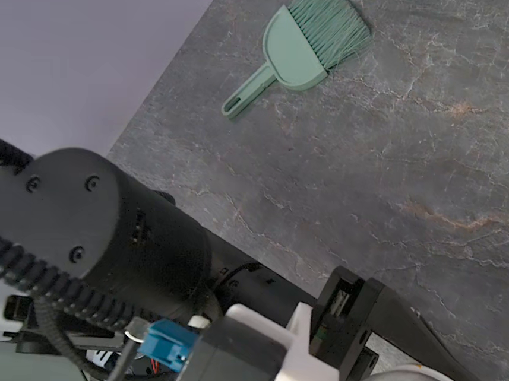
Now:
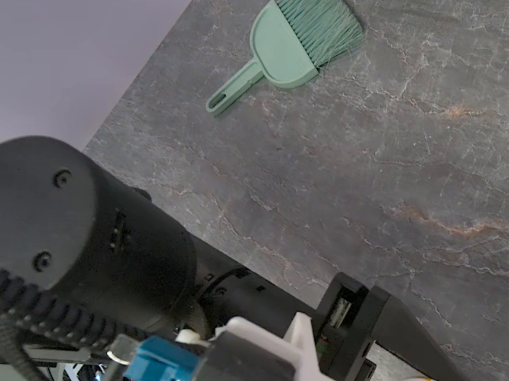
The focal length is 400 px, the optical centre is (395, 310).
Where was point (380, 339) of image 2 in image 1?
[375, 327]
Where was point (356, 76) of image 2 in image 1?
[363, 77]
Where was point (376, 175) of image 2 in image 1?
[383, 173]
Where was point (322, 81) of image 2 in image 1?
[331, 83]
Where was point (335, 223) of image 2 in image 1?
[344, 219]
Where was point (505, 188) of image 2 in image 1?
[508, 183]
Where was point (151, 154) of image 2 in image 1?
[170, 156]
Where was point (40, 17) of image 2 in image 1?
[67, 29]
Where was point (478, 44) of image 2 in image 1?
[481, 43]
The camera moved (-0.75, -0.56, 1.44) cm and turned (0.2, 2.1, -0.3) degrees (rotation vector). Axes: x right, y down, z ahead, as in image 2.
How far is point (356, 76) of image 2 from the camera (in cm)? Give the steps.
Match in image 1: (363, 77)
Lens distortion: small, but non-square pixels can throw off triangulation
Estimated depth ≈ 42.1 cm
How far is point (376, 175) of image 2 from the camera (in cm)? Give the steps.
Match in image 1: (383, 173)
Lens distortion: small, but non-square pixels can throw off triangulation
Estimated depth ≈ 38.9 cm
